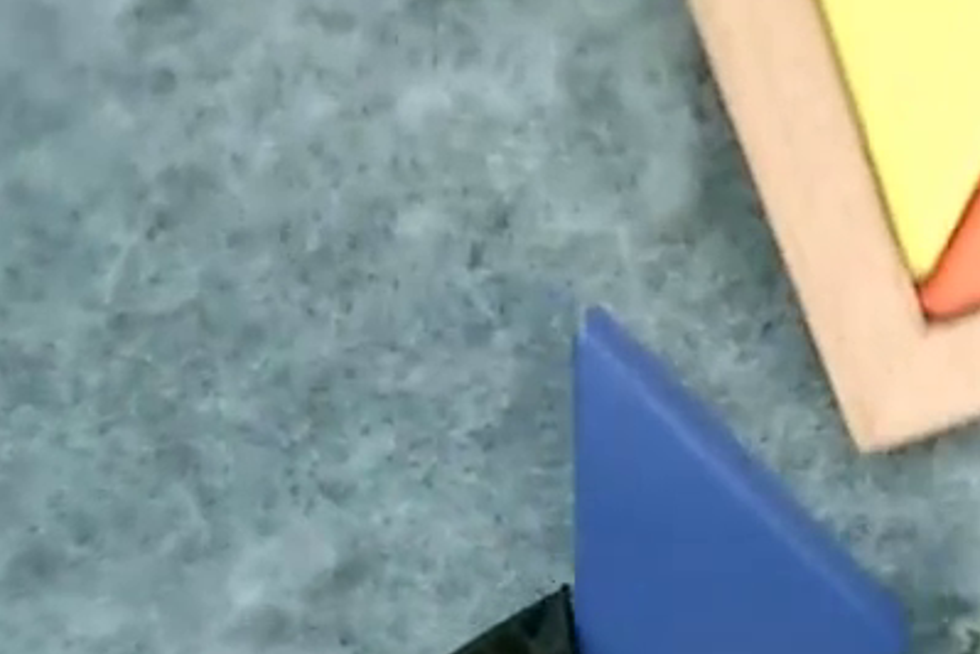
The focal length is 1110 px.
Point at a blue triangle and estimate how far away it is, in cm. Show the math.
Location: (696, 588)
Endpoints: (573, 591), (885, 586)
Apparent size = √((885 - 573)² + (591 - 586)²) = 312 px
Real size ≈ 3.3 cm
Depth = focal length × real size / apparent size = 1110 × 3.3 / 312 = 11.7 cm
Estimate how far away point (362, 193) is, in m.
0.10
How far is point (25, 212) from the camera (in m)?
0.11
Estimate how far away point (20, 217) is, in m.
0.11
